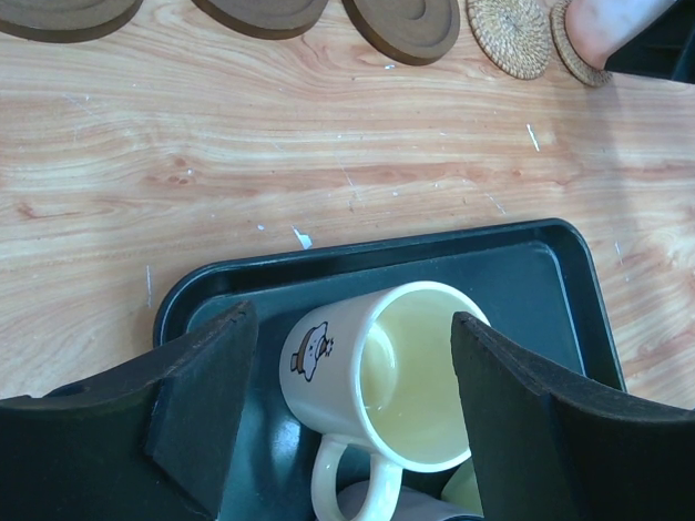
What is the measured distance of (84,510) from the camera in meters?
0.063

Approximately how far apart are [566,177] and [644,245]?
127 mm

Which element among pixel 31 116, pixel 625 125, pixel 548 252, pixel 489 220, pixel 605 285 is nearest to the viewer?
pixel 31 116

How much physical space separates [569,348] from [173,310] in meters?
0.318

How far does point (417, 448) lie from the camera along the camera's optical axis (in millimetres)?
195

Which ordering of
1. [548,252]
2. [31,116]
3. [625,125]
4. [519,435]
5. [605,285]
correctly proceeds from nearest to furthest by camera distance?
[519,435] → [31,116] → [548,252] → [605,285] → [625,125]

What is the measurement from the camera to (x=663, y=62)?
366mm

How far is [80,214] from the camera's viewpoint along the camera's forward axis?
22.2 cm

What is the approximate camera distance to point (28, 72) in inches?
8.78

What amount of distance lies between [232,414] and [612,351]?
0.343m

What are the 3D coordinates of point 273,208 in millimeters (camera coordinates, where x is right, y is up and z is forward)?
(-46, 32, 269)

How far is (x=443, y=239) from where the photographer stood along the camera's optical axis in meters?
0.294

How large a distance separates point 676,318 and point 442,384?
370 mm

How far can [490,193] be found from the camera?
35.6 centimetres

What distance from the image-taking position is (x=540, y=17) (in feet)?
1.401

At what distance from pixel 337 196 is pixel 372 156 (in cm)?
4.4

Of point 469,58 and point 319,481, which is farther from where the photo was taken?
point 469,58

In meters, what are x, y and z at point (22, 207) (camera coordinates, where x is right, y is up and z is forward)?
(-0.158, 0.026, 0.211)

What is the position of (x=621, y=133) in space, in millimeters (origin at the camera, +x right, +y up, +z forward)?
(300, 139, 465)

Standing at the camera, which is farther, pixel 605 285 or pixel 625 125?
pixel 625 125

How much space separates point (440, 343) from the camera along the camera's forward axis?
230 millimetres

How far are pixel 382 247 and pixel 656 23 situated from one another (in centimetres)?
32.9

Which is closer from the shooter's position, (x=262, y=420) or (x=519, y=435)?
(x=519, y=435)
